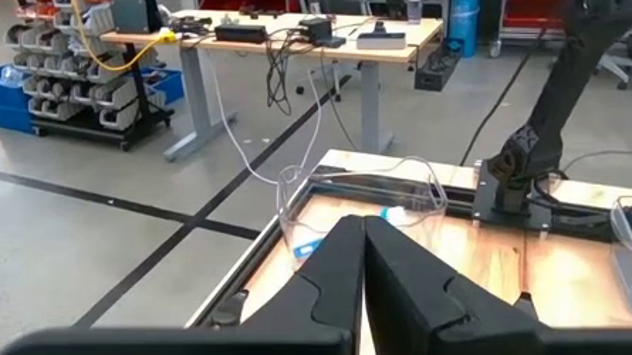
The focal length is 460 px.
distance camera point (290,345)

0.04 m

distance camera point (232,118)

3.40 m

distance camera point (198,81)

2.89 m

